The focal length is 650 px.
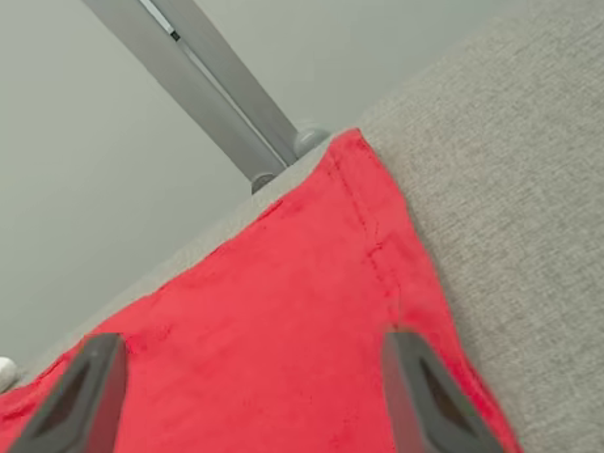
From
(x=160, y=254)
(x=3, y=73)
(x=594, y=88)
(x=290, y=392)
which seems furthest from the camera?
(x=160, y=254)

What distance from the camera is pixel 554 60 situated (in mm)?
252

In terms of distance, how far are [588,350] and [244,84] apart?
0.535 metres

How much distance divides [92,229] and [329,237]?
0.505m

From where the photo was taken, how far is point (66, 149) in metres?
0.648

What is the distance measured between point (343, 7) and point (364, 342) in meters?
0.491

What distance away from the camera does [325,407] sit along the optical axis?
185mm

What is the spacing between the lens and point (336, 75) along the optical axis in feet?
2.152

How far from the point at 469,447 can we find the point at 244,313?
0.173m

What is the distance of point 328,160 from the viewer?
0.941 feet

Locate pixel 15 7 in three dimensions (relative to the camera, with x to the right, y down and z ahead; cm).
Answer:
(-25.8, -19.8, 57.8)

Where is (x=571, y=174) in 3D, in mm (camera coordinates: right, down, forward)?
(77, -14, 198)

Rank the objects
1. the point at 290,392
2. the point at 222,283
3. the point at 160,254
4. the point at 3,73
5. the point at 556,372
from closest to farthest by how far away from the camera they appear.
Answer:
the point at 556,372
the point at 290,392
the point at 222,283
the point at 3,73
the point at 160,254

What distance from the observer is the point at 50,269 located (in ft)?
2.327

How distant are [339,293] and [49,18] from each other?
0.491m

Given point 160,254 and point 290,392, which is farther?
point 160,254

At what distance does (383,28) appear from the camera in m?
0.638

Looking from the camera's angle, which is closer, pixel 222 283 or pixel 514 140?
pixel 514 140

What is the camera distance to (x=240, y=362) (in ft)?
0.744

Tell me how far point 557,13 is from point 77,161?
0.499 metres

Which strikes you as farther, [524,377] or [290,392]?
[290,392]

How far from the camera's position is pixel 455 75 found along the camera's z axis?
1.000 ft

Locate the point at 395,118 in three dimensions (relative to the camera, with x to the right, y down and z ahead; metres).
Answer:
(0.042, -0.049, 0.311)
